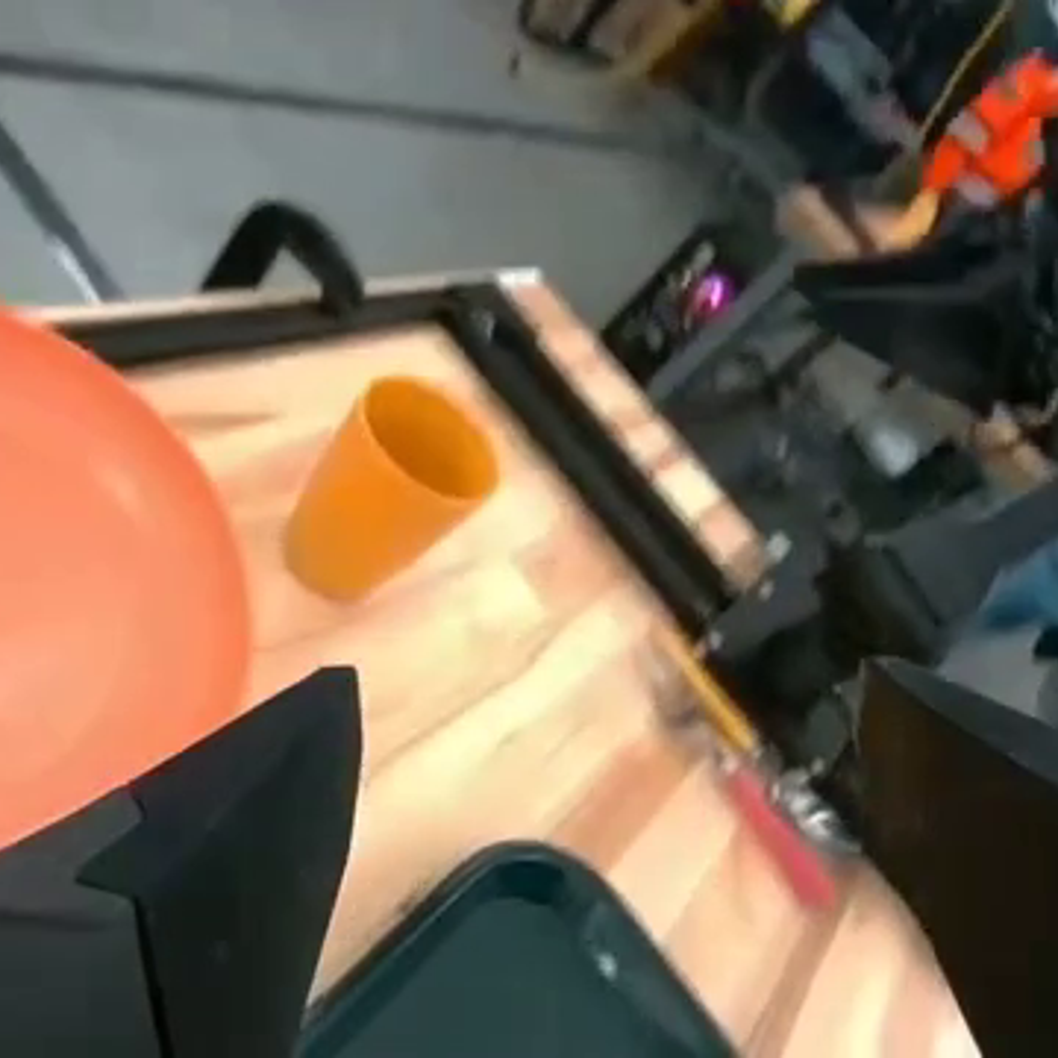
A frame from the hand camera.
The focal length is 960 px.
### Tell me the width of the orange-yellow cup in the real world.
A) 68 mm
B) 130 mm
A)

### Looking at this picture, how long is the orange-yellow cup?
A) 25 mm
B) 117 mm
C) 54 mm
B)

